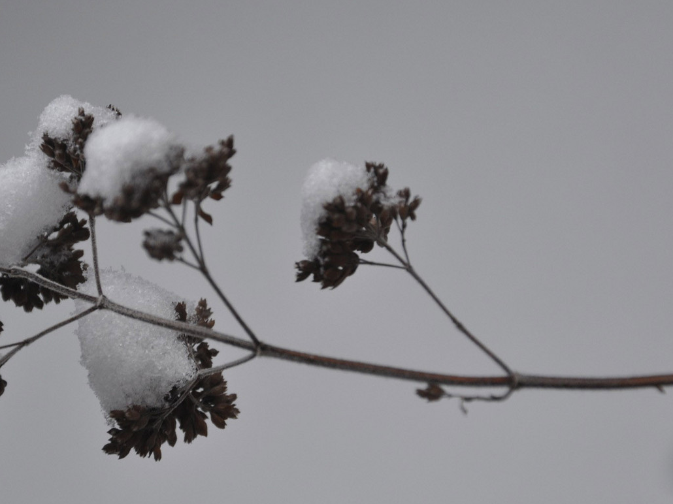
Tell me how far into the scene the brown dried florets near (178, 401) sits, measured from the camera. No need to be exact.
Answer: The camera is 4 in from the brown dried florets near (178, 401).
